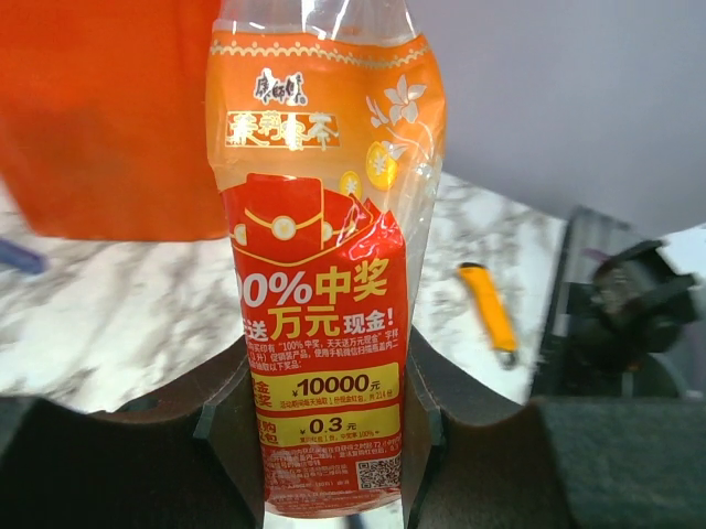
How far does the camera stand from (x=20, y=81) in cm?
35.9

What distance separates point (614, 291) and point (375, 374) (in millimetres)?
397

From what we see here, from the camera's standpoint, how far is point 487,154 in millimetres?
722

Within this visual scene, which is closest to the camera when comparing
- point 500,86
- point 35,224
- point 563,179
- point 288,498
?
point 288,498

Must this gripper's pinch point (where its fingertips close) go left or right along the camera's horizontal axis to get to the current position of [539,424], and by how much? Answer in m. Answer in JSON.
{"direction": "right", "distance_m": 0.021}

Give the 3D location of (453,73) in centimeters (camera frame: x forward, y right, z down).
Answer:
(66.7, 15.1, -30.5)

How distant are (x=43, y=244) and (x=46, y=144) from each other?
0.134 metres

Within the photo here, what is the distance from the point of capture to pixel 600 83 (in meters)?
0.593

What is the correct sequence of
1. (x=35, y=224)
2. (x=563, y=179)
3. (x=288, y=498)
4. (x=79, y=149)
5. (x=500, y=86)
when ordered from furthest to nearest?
(x=563, y=179)
(x=500, y=86)
(x=35, y=224)
(x=79, y=149)
(x=288, y=498)

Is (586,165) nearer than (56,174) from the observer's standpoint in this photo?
No

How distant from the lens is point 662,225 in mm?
673

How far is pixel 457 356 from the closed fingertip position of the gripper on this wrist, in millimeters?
351

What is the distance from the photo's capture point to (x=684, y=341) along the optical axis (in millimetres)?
547

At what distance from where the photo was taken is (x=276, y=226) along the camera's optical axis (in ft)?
0.274

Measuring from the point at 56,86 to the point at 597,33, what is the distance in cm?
62.5

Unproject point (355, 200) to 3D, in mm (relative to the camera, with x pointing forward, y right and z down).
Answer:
(86, 0, -14)

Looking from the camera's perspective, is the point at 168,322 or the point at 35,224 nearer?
the point at 168,322

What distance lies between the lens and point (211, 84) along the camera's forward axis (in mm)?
84

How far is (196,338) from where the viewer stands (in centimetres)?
43.3

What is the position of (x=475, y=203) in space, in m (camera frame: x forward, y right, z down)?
(0.685, 0.189, -0.106)

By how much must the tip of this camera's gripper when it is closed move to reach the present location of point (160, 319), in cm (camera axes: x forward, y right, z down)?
(29.2, -19.4, 3.2)

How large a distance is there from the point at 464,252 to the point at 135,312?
413mm

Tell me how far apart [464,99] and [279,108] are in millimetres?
673

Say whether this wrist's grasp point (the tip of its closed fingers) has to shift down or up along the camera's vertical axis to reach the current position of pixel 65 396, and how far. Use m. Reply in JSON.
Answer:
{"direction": "down", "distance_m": 0.091}

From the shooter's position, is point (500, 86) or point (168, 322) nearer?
point (168, 322)

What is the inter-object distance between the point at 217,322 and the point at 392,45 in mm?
400

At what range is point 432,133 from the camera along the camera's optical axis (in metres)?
0.097
